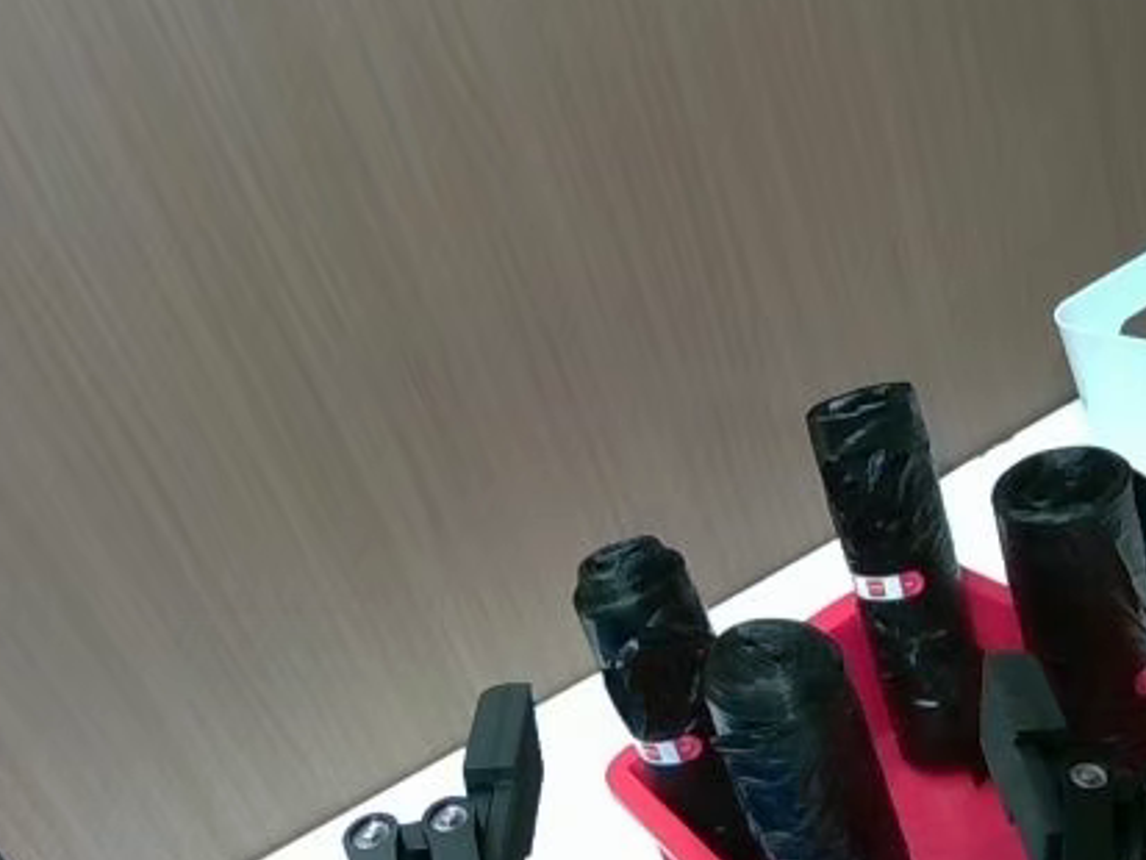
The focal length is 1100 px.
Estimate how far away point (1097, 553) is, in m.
0.33
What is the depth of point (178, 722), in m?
0.51
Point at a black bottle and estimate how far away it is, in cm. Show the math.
Pixel: (867, 431)
Edge pixels: (856, 389), (957, 764)
Apparent size = √((957 − 856)² + (764 − 389)²) = 388 px
Actual size ≈ 15.9 cm
Depth = focal length × actual size / apparent size = 1100 × 15.9 / 388 = 45.1 cm
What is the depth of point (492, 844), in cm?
15.8
